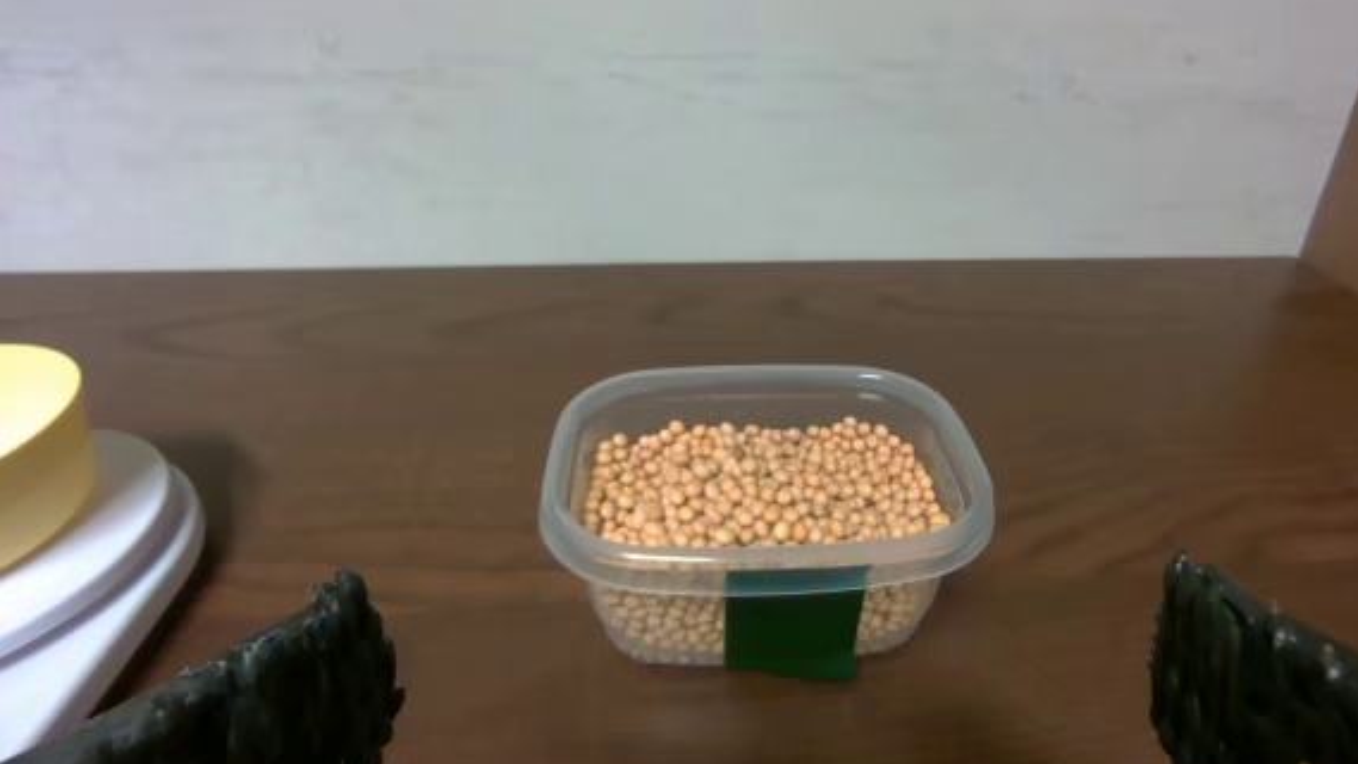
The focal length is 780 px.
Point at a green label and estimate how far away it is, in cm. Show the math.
Location: (791, 633)
Endpoints: (726, 623), (857, 623)
Size in the image = 857 - 726 = 131 px
Real size ≈ 4.6 cm
Depth = focal length * real size / size in the image = 780 * 4.6 / 131 = 27.4 cm
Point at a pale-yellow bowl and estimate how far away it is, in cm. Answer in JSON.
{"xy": [41, 416], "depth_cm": 27.6}
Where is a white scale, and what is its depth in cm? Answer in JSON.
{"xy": [84, 595], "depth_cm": 27.0}
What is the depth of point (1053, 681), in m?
0.287
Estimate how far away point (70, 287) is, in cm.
56.4
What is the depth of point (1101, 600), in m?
0.322
